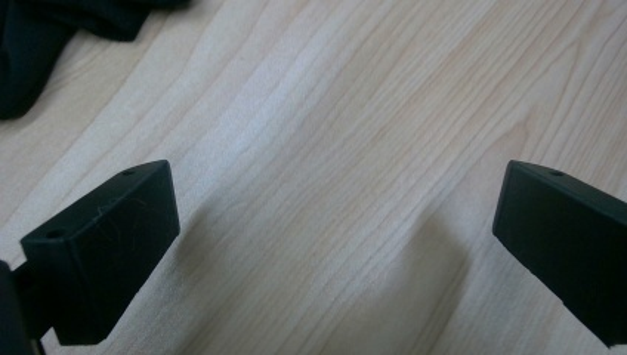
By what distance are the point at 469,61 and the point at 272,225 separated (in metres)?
0.102

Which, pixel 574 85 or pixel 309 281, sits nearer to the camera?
pixel 309 281

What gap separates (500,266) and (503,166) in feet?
0.118

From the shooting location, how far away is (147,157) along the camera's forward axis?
0.107 meters

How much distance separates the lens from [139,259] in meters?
0.067

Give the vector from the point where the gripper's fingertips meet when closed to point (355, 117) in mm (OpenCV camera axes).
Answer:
(5, -24, 6)

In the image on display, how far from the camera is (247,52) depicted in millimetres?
123

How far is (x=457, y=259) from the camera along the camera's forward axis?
0.338 feet

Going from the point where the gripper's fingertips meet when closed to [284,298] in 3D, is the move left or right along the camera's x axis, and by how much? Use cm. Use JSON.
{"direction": "left", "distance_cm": 1.9}

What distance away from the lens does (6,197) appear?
0.100 metres

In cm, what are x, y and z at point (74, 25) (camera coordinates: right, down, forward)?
(-8.6, -5.5, 11.5)

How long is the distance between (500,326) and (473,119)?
7.2 centimetres

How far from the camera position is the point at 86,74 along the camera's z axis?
0.380ft

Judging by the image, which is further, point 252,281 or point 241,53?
point 241,53

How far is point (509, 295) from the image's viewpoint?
0.101 metres

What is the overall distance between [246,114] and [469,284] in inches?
3.69

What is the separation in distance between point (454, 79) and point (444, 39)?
2.0 cm

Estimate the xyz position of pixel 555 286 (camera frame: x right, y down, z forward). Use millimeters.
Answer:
(53, 24, 70)

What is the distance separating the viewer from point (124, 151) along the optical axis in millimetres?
107

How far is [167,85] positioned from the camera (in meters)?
0.116

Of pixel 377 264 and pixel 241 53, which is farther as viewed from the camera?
pixel 241 53

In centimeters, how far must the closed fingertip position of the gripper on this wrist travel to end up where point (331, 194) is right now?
0.7

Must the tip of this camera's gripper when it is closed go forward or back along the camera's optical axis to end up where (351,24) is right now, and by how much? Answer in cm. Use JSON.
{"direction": "forward", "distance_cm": 2.0}

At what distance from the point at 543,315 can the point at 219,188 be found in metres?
0.110

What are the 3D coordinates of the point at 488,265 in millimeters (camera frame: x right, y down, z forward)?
(57, 28, 103)
